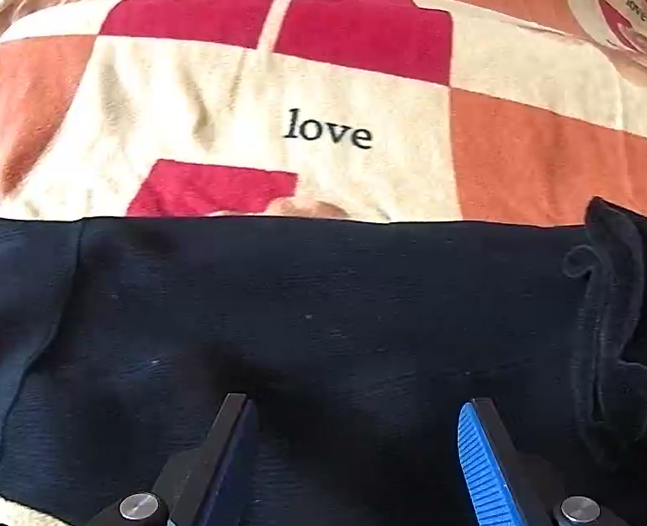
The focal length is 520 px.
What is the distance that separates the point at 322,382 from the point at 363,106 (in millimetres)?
207

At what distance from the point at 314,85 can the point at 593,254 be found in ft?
0.697

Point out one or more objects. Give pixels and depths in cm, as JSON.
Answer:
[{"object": "checked blanket", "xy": [573, 142], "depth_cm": 32.0}]

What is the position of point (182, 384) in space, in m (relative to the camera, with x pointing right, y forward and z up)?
(-0.043, 0.149, -0.036)

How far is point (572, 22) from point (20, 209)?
682mm

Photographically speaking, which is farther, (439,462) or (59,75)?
(59,75)

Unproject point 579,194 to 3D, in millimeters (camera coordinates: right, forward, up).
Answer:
(161, 297, 45)

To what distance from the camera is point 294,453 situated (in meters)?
0.144

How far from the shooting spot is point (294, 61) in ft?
1.075

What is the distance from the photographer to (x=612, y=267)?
0.545 feet

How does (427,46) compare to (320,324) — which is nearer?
(320,324)

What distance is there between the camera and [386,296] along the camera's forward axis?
19.2 cm

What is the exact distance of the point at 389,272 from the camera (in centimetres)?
19.9

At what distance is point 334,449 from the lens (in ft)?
0.486

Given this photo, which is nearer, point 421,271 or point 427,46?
point 421,271

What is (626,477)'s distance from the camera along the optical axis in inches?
5.62

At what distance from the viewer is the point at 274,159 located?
0.957 ft

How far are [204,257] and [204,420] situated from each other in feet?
0.254
